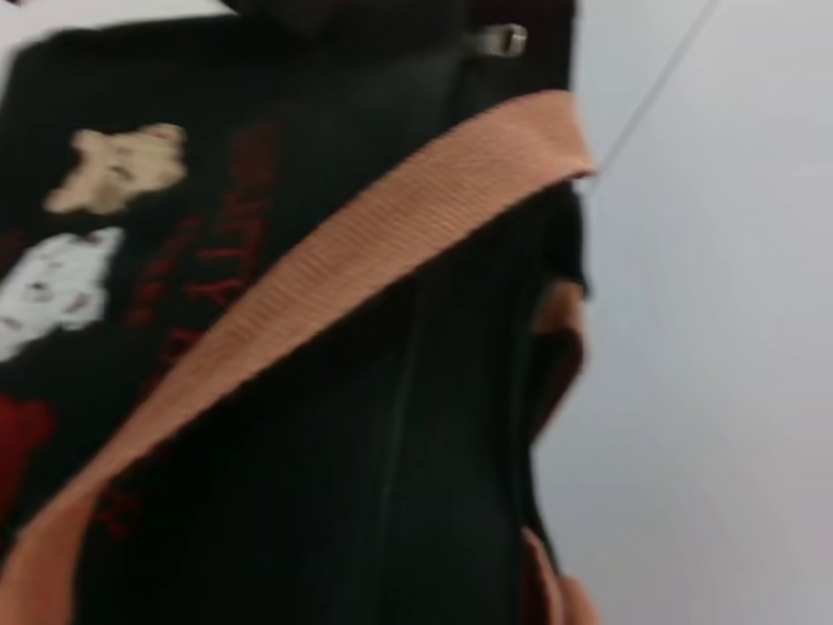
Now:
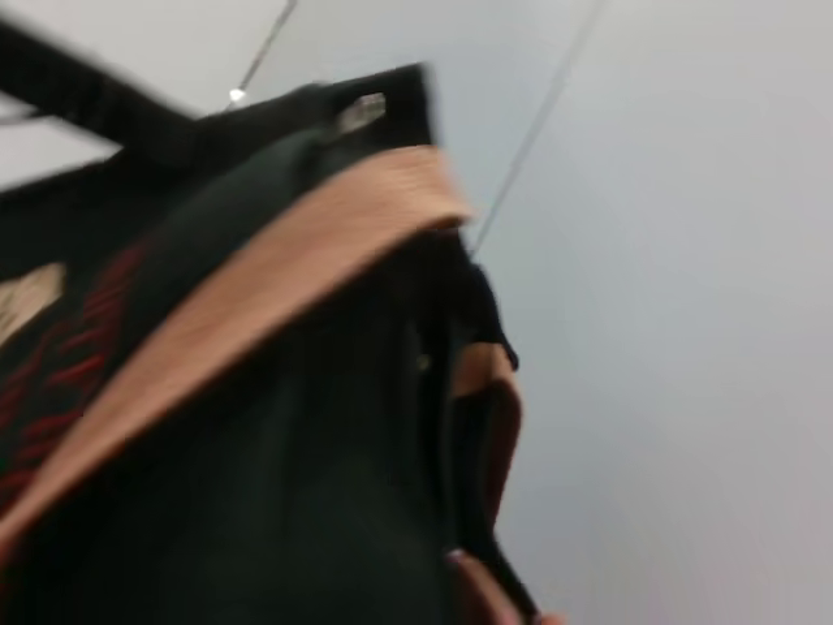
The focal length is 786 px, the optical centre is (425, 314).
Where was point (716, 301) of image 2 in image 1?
[812, 302]
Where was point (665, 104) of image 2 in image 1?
[780, 93]
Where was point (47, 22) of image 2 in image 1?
out of view
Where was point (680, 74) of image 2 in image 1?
[798, 64]
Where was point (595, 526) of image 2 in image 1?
[657, 514]
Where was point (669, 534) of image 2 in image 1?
[734, 531]
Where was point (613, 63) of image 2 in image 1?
[729, 43]
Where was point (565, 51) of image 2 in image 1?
[678, 26]
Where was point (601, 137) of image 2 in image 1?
[708, 119]
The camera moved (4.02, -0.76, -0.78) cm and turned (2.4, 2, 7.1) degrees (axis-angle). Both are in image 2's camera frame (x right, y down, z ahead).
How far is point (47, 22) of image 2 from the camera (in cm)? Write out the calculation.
Match in image 1: out of view, so can't triangulate
Depth by eye ≈ 73.3 cm
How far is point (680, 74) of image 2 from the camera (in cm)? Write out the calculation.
Match in image 1: (798, 64)
Lens distortion: small
With the camera's turn undone = (798, 64) rotated by (-2.4, -2, -7.1) degrees = (730, 62)
Shift in x = 730 − 680 = 50 px
Pixels from centre = 730 − 425 = 305 px
Depth = (focal length × move right − pixels from centre × move ahead) ÷ shift = (786 × 4.02 − 305 × (-0.78)) ÷ 50 = (3159.72 − (-237.9)) ÷ 50 = 3397.62 ÷ 50 = 68.0 cm
